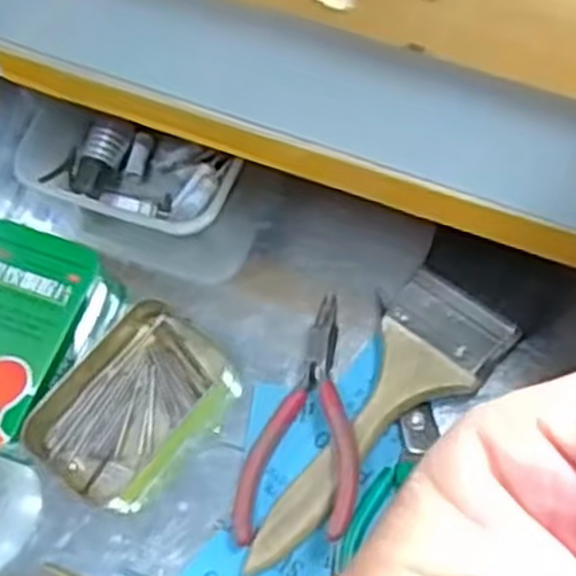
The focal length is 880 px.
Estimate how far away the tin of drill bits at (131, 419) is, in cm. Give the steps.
Opposite edges: (203, 335), (63, 483)
Physical span: about 10.0 cm
Span in pixels = sqrt((203 - 63)^2 + (483 - 335)^2) = 204 px
Depth = focal length * physical span / span in pixels = 880 * 10.0 / 204 = 43.1 cm
